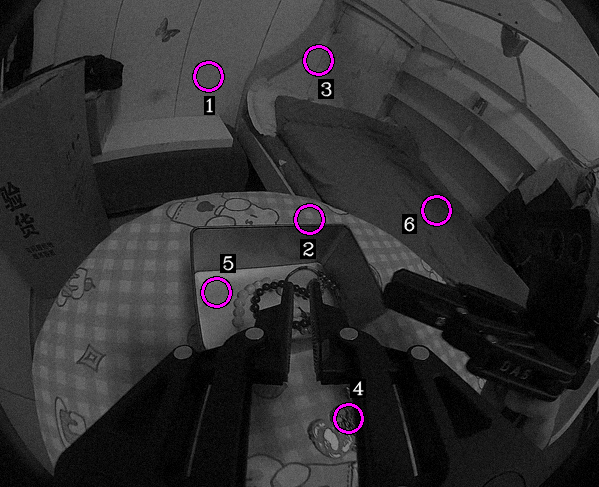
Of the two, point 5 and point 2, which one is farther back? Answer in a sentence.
Between point 2 and point 5, the one that lies farther from the camera is point 2.

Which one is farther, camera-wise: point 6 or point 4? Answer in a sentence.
Of the pair point 6 and point 4, the one farther out is point 6.

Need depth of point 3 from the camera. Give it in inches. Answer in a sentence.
In camera coordinates, point 3 has a depth of 44.0 inches.

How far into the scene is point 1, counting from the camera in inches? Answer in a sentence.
The range from the camera to point 1 is 36.8 inches.

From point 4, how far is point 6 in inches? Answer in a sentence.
The vector from point 4 to point 6 has a length of 39.7 inches.

